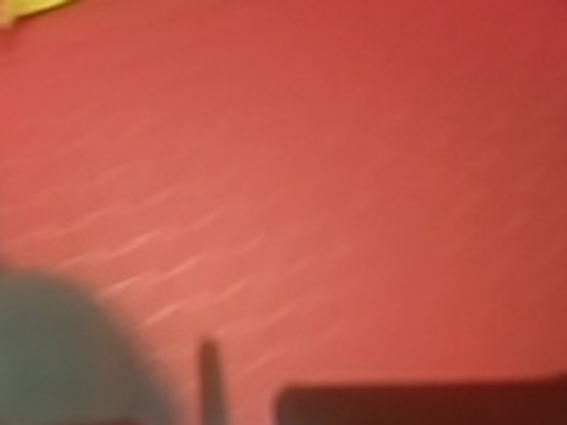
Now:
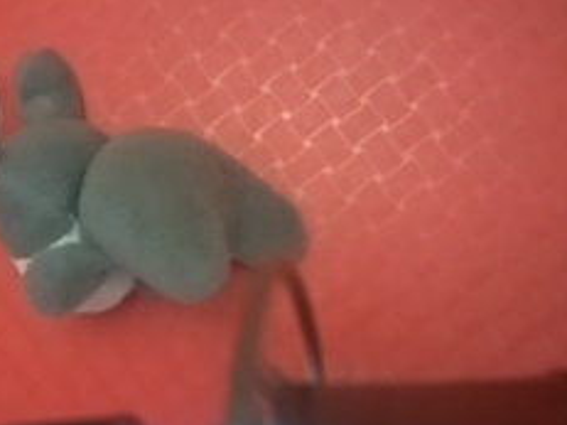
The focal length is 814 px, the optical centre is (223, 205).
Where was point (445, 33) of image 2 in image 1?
[378, 271]
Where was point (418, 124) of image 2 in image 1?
[331, 350]
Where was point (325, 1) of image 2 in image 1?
[270, 199]
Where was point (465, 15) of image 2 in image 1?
[401, 260]
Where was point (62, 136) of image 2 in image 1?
out of view
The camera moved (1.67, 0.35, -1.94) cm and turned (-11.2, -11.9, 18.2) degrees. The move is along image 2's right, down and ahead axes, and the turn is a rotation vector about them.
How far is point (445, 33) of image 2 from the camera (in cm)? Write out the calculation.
Match in image 1: (378, 271)
Lens distortion: small
With the camera's turn undone = (378, 271) rotated by (11.2, 11.9, -18.2) degrees = (551, 28)
Parallax in x = 551 − 445 = 106 px
Pixels from centre = 551 − 223 = 328 px
Depth = (focal length × move right − pixels from centre × move ahead) ÷ parallax = (814 × 1.67 − 328 × (-1.94)) ÷ 106 = (1359.38 − (-636.32)) ÷ 106 = 1995.7 ÷ 106 = 18.8 cm
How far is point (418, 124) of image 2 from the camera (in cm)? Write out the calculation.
Match in image 1: (331, 350)
Lens distortion: small
With the camera's turn undone = (331, 350) rotated by (11.2, 11.9, -18.2) degrees = (523, 125)
Parallax in x = 523 − 418 = 105 px
Pixels from centre = 523 − 223 = 300 px
Depth = (focal length × move right − pixels from centre × move ahead) ÷ parallax = (814 × 1.67 − 300 × (-1.94)) ÷ 105 = (1359.38 − (-582)) ÷ 105 = 1941.38 ÷ 105 = 18.5 cm
